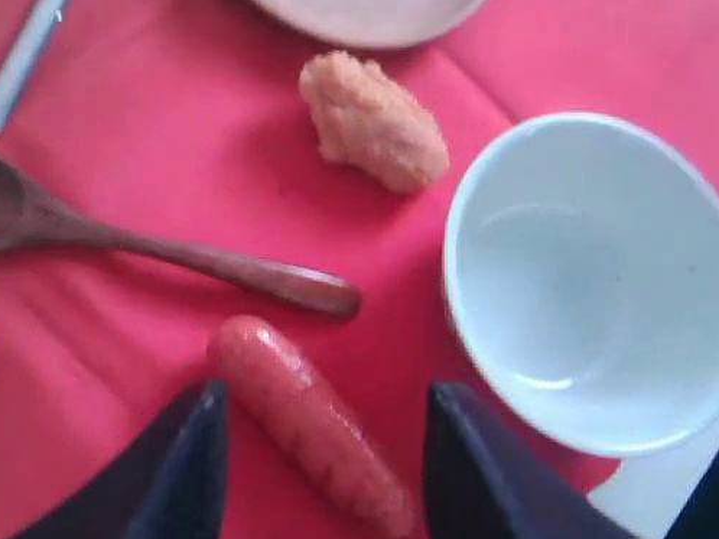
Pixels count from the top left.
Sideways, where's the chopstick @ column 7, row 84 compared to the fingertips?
12.0 cm to the left
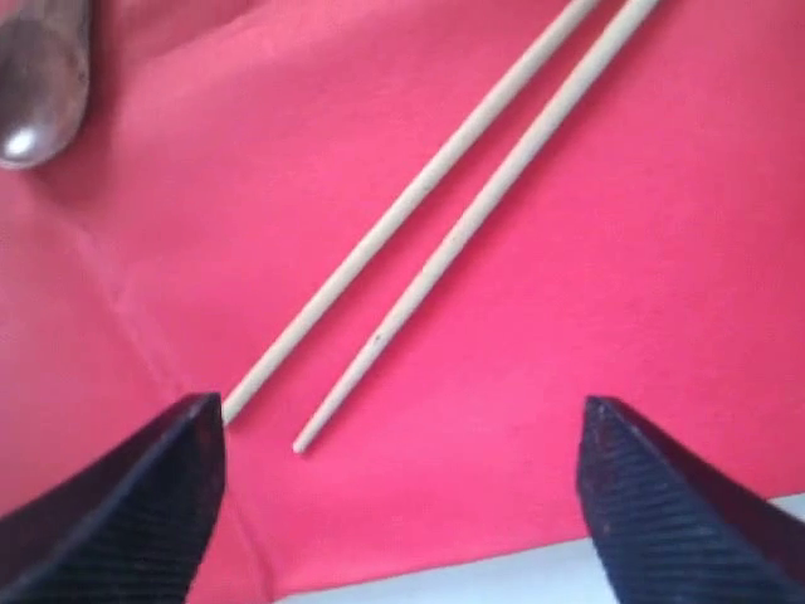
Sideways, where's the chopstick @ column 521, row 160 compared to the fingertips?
3.7 cm to the right
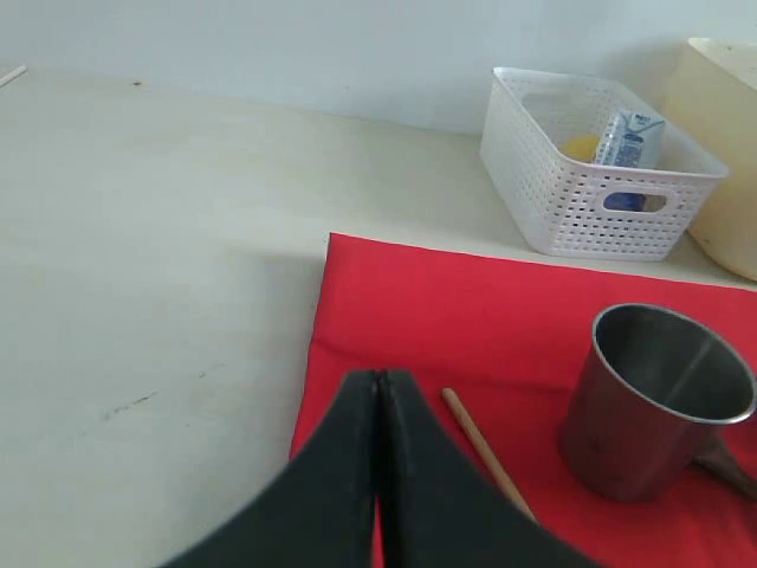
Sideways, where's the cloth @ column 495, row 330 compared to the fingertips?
7.7 cm to the right
